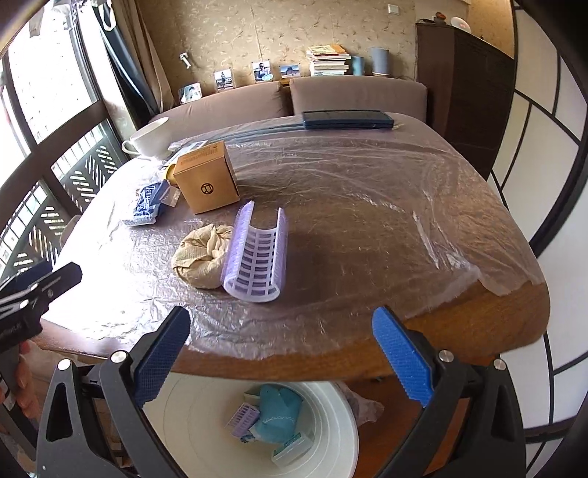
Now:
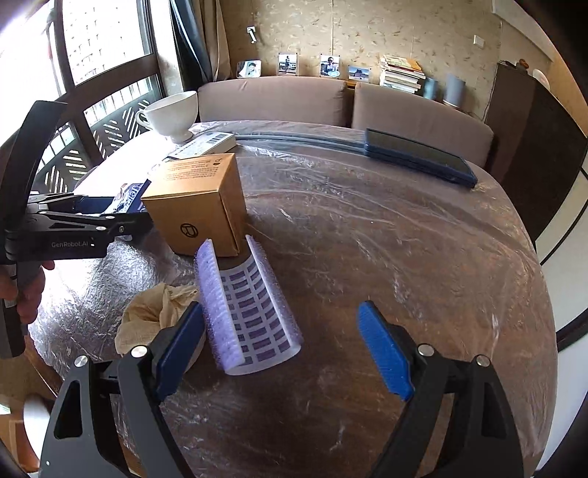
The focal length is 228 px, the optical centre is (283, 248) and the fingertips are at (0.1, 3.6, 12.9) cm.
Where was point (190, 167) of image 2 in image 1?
[198, 153]
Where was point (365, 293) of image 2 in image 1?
[326, 195]
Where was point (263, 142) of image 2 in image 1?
[230, 140]
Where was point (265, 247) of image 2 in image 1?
[256, 192]
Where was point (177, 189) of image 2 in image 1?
[196, 163]
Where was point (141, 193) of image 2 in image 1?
[157, 187]
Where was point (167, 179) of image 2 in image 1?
[185, 162]
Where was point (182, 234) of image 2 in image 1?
[202, 193]
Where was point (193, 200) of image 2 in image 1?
[208, 166]
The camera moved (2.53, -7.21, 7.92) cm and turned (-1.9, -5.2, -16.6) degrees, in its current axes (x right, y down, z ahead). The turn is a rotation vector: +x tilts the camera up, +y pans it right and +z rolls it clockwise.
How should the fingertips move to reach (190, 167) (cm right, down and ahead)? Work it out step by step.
Match in image 1: (198, 153)
Lens distortion: significant, but it mostly cancels in the depth
Corrected for the turn = (198, 153) rotated by (1.9, 5.2, 16.6) degrees = (251, 129)
Disparity in x = 251 - 190 = 61 px
Pixels from centre = 251 - 283 = -32 px
Depth = (focal length * move right - pixels from centre * move ahead) / disparity = (228 * 2.53 - (-32) * 7.92) / 61 = (576.84 - (-253.44)) / 61 = 830.28 / 61 = 13.6 cm
Right of the camera ≈ -6.1 cm
Down from the camera ≈ -5.4 cm
From the fingertips = (right, down, depth) - fingertips = (-6.1, -5.4, 13.6) - (0.1, 3.6, 12.9) = (-6.2, -9.0, 0.7) cm
Between the fingers? no
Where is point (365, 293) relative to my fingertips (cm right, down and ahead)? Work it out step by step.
Match in image 1: (326, 195)
Lens distortion: small
Corrected for the turn = (326, 195) rotated by (1.9, 5.2, 16.6) degrees = (363, 204)
Disparity in y = 204 - 293 = -89 px
Pixels from centre = 204 - 248 = -44 px
Depth = (focal length * move down - pixels from centre * move ahead) / disparity = (228 * (-7.21) - (-44) * 7.92) / (-89) = (-1643.88 - (-348.48)) / (-89) = -1295.4 / (-89) = 14.6 cm
Right of the camera ≈ 5.6 cm
Down from the camera ≈ 3.1 cm
From the fingertips = (right, down, depth) - fingertips = (5.6, 3.1, 14.6) - (0.1, 3.6, 12.9) = (5.5, -0.5, 1.7) cm
Between the fingers? no
